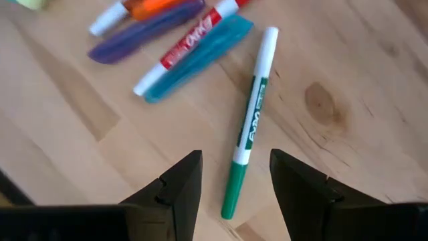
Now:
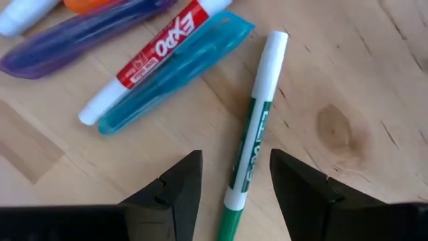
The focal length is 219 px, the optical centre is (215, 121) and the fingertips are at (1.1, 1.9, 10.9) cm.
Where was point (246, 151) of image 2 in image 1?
[248, 117]
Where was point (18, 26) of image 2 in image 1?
[102, 30]
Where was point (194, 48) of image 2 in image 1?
[211, 40]
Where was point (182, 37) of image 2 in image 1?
[204, 32]
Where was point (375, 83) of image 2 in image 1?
[351, 66]
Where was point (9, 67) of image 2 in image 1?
[94, 56]
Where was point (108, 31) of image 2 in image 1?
[156, 31]
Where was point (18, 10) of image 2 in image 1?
[103, 20]
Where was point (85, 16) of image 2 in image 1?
[142, 21]
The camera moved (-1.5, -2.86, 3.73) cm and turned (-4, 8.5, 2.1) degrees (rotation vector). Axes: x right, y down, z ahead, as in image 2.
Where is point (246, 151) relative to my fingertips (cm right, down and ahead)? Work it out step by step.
Match in image 1: (248, 117)
Lens distortion: small
With the camera's turn undone = (248, 117) rotated by (4, -8.5, -2.1) degrees = (215, 101)
Disparity in y = 101 - 151 = -50 px
Pixels from centre = 101 - 121 = -20 px
Depth = (focal length * move down - pixels from centre * move ahead) / disparity = (219 * (-2.86) - (-20) * 3.73) / (-50) = (-626.34 - (-74.6)) / (-50) = -551.74 / (-50) = 11.0 cm
Right of the camera = (x - centre x) * depth / focal length = (246 - 215) * 11.0 / 219 = 1.6 cm
Down from the camera = (y - centre y) * depth / focal length = (151 - 121) * 11.0 / 219 = 1.5 cm
From the fingertips = (right, down, depth) - fingertips = (1.6, 1.5, 11.0) - (1.1, 1.9, 10.9) = (0.5, -0.4, 0.1) cm
Would the fingertips close on that exact spot? yes
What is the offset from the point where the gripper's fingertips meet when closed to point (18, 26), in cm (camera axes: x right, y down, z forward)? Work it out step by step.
Match in image 1: (102, 30)
Lens distortion: small
With the camera's turn undone = (102, 30) rotated by (4, -8.5, -2.1) degrees = (48, 7)
Disparity in x = 48 - 18 = 30 px
Pixels from centre = 48 - 215 = -167 px
Depth = (focal length * move right - pixels from centre * move ahead) / disparity = (219 * (-1.5) - (-167) * 3.73) / 30 = (-328.5 - (-622.91)) / 30 = 294.41 / 30 = 9.8 cm
Right of the camera ≈ -9.0 cm
Down from the camera ≈ -4.3 cm
From the fingertips = (right, down, depth) - fingertips = (-9.0, -4.3, 9.8) - (1.1, 1.9, 10.9) = (-10.1, -6.2, -1.1) cm
Would the fingertips close on that exact spot? no
